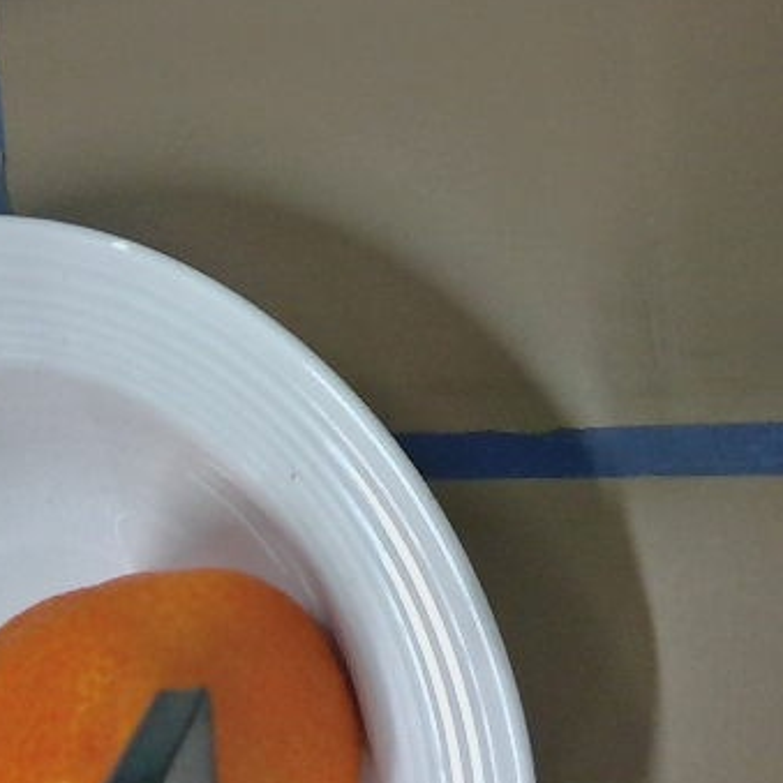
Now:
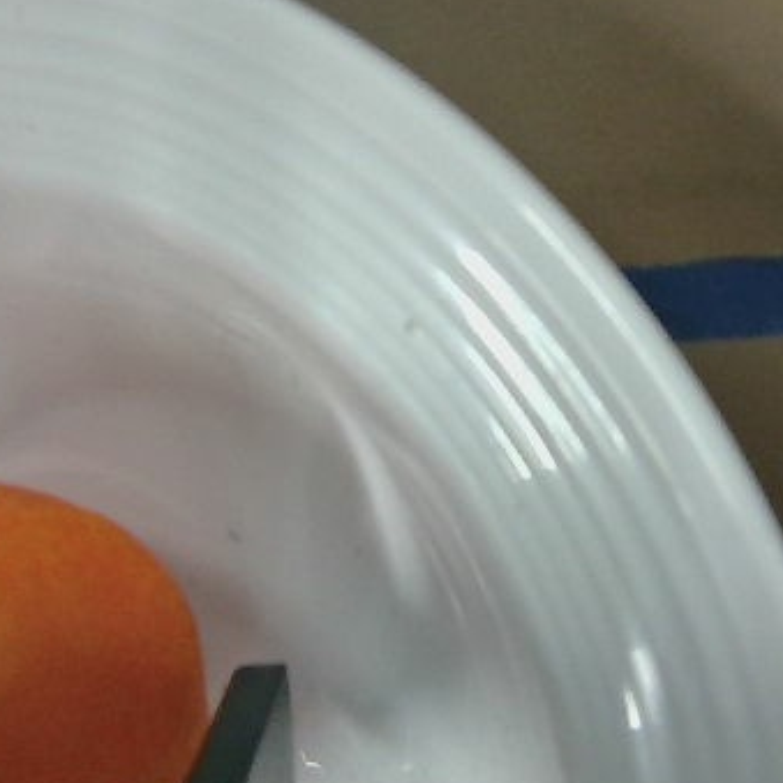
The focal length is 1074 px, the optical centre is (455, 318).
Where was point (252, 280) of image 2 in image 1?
[200, 441]
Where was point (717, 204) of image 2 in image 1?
[482, 399]
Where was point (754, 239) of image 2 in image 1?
[503, 421]
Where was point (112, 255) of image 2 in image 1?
[109, 415]
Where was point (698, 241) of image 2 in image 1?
[472, 420]
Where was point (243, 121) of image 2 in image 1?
[199, 352]
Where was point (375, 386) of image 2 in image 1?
[272, 509]
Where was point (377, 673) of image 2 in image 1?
hidden
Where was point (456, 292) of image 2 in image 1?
[319, 460]
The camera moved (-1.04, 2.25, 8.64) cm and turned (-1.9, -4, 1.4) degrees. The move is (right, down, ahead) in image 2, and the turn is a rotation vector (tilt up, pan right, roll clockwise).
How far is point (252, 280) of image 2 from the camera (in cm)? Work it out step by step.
In image 1: (200, 441)
Lens distortion: small
Without the rotation = (200, 441) rotated by (1.9, 4, -1.4) degrees = (281, 409)
Shift in y = 409 − 280 = 129 px
Pixels from centre = 409 − 318 = 91 px
Depth = (focal length × move down − pixels from centre × move ahead) ÷ shift = (1074 × 2.25 − 91 × 8.64) ÷ 129 = (2416.5 − 786.24) ÷ 129 = 1630.26 ÷ 129 = 12.6 cm
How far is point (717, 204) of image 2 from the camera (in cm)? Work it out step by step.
In image 1: (482, 399)
Lens distortion: small
Without the rotation = (482, 399) rotated by (1.9, 4, -1.4) degrees = (559, 362)
Shift in x = 559 − 717 = -158 px
Pixels from centre = 559 − 455 = 104 px
Depth = (focal length × move right − pixels from centre × move ahead) ÷ shift = (1074 × (-1.04) − 104 × 8.64) ÷ (-158) = (-1116.96 − 898.56) ÷ (-158) = -2015.52 ÷ (-158) = 12.8 cm
